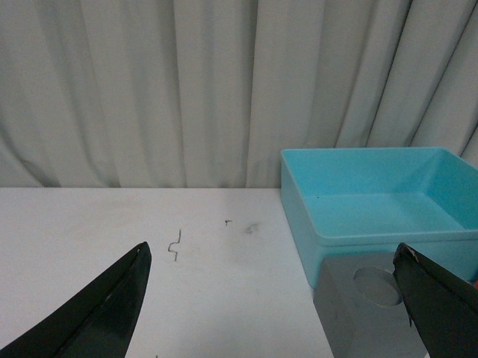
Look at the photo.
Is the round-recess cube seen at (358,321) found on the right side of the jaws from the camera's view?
yes
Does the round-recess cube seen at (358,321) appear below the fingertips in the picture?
yes
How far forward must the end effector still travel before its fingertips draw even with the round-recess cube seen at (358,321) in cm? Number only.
9.5
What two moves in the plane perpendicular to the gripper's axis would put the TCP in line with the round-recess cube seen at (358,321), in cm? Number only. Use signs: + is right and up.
[10.2, -17.8]
